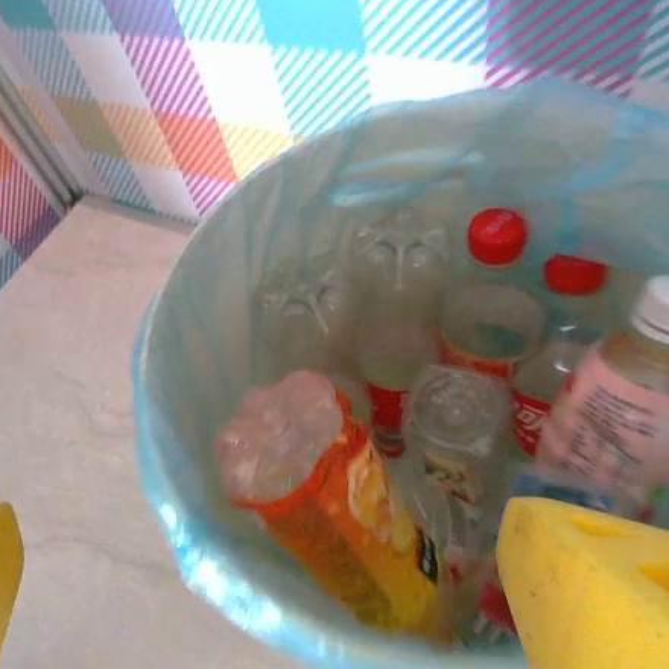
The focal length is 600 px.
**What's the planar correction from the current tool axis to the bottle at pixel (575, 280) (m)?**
Move the gripper 0.169 m to the right and 0.053 m down.

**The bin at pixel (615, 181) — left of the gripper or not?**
No.

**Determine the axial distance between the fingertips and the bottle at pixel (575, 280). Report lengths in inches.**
8.6 in or so.

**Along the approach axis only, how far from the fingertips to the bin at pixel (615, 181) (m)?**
0.215 m forward.

